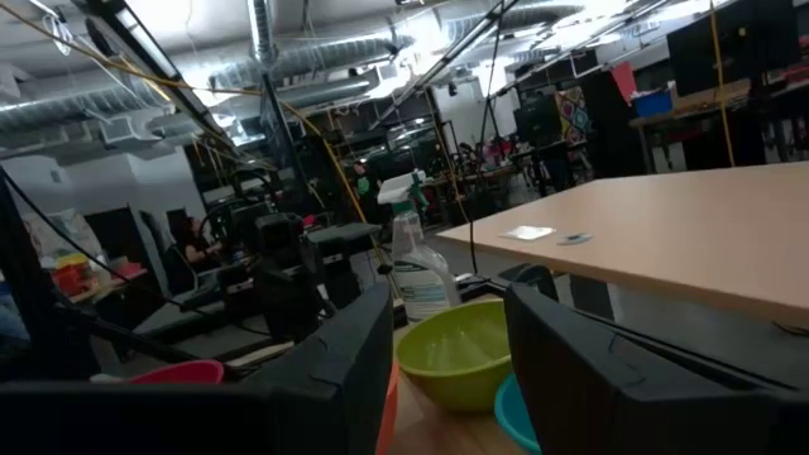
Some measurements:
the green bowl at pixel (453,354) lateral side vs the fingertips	Right
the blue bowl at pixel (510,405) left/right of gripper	Right
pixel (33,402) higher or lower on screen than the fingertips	Lower
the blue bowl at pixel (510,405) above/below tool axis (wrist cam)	Down 21 centimetres
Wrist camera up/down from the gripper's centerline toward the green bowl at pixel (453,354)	Down
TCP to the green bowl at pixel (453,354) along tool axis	34 centimetres
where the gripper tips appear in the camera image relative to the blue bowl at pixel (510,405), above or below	Above
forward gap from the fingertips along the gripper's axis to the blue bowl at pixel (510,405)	19 centimetres
